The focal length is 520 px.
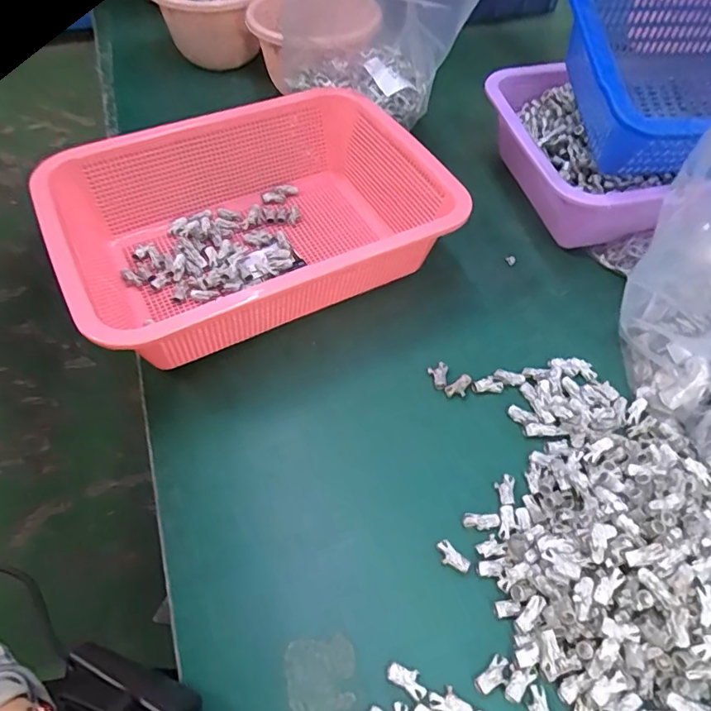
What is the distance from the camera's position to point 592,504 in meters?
0.321

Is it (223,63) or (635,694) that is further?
(223,63)

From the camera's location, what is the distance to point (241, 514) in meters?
0.337

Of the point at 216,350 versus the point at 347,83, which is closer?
the point at 216,350

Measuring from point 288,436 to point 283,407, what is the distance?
0.024 meters

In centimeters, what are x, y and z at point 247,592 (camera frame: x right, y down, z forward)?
(-6.5, 14.3, 31.1)

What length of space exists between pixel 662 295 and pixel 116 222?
0.468m

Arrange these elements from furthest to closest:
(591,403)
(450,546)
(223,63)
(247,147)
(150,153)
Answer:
(223,63) → (247,147) → (150,153) → (591,403) → (450,546)

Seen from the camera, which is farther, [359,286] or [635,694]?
[359,286]

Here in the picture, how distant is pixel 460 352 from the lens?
41.2 centimetres

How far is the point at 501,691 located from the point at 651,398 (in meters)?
0.232

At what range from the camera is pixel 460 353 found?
412mm

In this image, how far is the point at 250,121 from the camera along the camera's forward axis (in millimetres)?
454

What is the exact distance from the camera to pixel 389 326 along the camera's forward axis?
0.428 metres

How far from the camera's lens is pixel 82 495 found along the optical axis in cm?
104.9

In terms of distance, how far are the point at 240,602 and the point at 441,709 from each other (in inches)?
4.95

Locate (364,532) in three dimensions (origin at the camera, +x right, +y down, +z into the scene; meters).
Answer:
(0.006, 0.115, 0.335)

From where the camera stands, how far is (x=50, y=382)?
1176 mm

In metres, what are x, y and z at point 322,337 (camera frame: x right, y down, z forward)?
(-0.027, -0.014, 0.419)

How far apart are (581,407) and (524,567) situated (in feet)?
0.420

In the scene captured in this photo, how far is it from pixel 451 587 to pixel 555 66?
50.9 cm

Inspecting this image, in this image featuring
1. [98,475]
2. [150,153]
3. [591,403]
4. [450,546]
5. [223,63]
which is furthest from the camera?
[98,475]

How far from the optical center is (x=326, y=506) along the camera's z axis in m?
0.343
